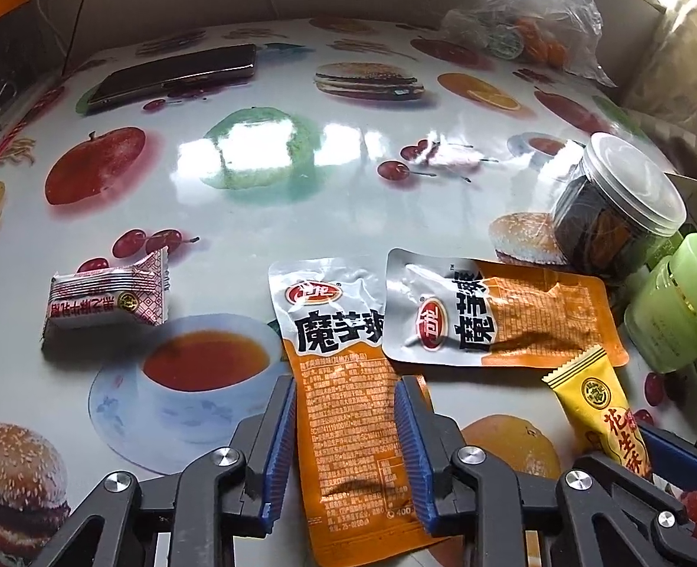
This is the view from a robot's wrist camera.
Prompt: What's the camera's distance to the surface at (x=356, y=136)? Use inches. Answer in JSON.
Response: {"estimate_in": 8.7}

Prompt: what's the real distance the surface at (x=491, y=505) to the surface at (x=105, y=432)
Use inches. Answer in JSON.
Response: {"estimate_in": 5.2}

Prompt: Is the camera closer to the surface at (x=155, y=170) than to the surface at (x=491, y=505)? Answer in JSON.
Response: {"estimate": false}

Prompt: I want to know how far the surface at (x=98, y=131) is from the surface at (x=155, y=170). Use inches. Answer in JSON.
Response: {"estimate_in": 3.9}

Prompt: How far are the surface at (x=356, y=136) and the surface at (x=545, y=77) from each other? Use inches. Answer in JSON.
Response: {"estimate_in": 12.8}

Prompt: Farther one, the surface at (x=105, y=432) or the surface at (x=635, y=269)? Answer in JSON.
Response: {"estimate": "surface at (x=635, y=269)"}

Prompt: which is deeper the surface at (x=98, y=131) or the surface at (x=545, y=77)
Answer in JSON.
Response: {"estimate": "surface at (x=545, y=77)"}

